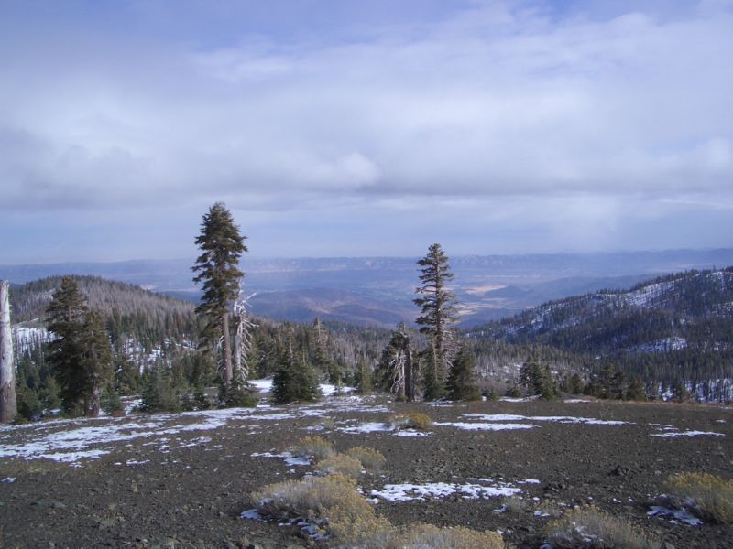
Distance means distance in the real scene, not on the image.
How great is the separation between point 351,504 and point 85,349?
105 feet

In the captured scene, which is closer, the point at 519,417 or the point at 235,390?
the point at 519,417

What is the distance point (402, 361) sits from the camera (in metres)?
34.7

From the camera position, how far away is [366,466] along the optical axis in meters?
9.73

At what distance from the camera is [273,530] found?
6.46m

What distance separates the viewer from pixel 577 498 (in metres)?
7.58

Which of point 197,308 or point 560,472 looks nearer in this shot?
point 560,472

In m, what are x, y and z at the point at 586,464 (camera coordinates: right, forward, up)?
(4.65, 9.91, -4.01)

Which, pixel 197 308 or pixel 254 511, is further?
pixel 197 308

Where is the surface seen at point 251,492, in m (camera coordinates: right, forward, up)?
(-1.97, 8.04, -3.74)

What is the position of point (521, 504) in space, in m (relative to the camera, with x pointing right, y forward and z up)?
(2.34, 7.07, -3.47)

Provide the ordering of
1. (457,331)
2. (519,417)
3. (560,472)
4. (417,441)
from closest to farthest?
(560,472), (417,441), (519,417), (457,331)

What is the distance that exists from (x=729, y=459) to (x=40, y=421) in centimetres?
2521

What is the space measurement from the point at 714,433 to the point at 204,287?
24.7 metres

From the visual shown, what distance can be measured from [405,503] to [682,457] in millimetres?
6787

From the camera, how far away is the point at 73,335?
32.1 meters

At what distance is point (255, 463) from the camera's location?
1036 cm

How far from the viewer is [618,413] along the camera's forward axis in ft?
56.7

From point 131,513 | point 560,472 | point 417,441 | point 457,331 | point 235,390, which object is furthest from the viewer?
point 457,331

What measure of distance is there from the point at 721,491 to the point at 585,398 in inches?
976

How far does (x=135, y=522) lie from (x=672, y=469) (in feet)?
31.4

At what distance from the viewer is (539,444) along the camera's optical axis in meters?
11.9

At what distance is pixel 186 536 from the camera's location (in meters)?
6.22
